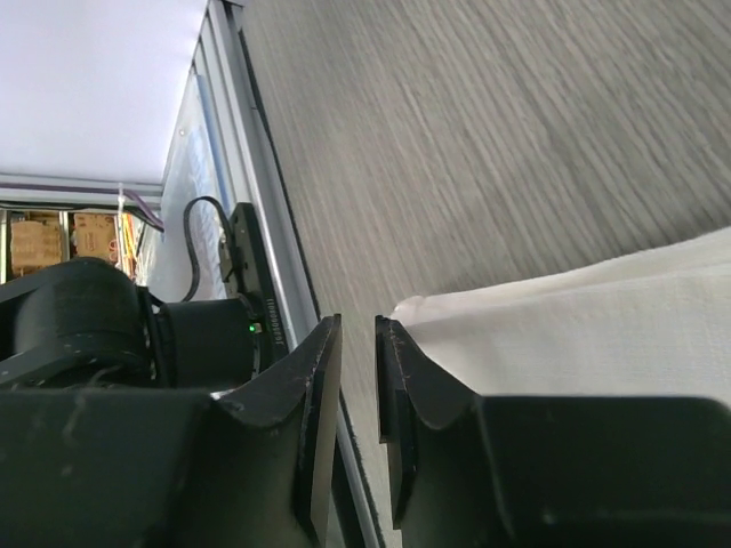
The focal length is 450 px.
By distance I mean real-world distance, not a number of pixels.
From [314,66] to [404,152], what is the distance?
100 millimetres

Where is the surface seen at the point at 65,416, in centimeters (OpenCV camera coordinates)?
(-2.3, 1.1, 3.3)

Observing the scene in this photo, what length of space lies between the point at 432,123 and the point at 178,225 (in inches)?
16.43

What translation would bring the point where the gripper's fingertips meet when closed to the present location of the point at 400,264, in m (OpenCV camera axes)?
(0.017, -0.022, 0.045)

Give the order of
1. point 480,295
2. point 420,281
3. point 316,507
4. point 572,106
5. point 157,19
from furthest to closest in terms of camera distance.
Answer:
1. point 157,19
2. point 420,281
3. point 480,295
4. point 572,106
5. point 316,507

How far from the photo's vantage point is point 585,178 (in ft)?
0.408

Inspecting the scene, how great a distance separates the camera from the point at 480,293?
0.154 meters

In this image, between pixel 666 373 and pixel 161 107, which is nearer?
pixel 666 373

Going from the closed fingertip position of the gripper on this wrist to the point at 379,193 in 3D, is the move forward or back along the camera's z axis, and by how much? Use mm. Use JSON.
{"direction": "forward", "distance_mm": 56}

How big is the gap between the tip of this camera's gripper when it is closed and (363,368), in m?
0.077

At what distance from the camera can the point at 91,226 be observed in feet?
11.236

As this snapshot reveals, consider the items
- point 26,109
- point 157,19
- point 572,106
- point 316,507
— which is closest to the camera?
point 316,507

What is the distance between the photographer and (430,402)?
7.7 cm

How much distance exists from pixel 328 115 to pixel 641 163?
16.7 cm

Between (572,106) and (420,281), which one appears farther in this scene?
(420,281)

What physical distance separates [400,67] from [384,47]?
0.018 metres

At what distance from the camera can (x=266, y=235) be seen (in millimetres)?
313

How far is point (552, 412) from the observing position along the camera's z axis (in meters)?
0.033

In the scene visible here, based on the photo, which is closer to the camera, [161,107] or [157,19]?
[157,19]

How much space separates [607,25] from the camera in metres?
0.118

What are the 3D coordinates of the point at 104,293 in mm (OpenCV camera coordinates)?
(-143, 11, 242)

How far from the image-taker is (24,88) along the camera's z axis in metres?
0.431

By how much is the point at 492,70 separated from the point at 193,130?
1.222 ft

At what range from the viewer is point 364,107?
0.695 feet

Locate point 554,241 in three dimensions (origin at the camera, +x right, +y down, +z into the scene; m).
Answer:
(0.056, -0.010, 0.133)

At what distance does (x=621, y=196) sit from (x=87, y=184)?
61.5 cm

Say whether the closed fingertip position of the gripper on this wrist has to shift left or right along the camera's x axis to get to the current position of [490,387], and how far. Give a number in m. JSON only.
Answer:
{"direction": "right", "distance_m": 0.045}
